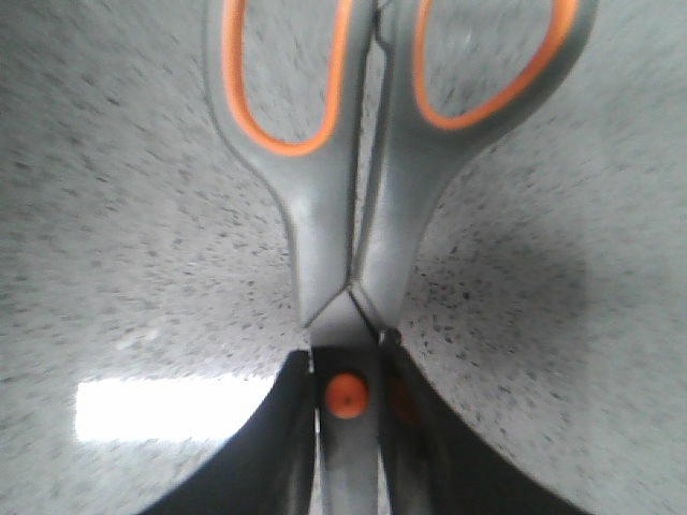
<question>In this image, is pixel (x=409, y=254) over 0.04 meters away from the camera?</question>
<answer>Yes.</answer>
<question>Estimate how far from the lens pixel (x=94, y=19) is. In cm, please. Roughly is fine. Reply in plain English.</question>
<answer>Measured from the camera, pixel (x=94, y=19) is 24 centimeters away.</answer>
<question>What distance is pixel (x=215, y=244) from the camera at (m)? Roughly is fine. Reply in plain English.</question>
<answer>From where the picture was taken, pixel (x=215, y=244) is about 0.24 meters away.</answer>
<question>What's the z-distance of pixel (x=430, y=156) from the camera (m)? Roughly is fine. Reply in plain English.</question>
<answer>Pixel (x=430, y=156) has a depth from the camera of 0.09 meters.</answer>
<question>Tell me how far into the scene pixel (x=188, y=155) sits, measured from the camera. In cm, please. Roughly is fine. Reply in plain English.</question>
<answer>In this image, the depth of pixel (x=188, y=155) is roughly 24 centimeters.</answer>
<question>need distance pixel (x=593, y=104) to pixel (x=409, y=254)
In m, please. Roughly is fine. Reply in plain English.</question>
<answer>Going straight from pixel (x=593, y=104) to pixel (x=409, y=254) covers 0.18 meters.</answer>
